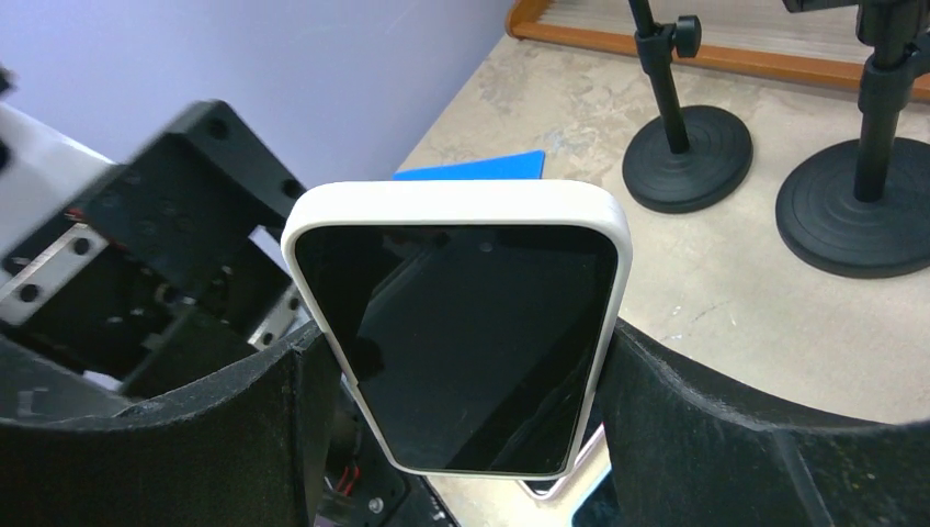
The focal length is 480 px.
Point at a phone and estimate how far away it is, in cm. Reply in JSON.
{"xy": [460, 275], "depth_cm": 10.4}
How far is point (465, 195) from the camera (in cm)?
9.5
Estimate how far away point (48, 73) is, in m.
0.446
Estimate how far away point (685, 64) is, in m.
0.487
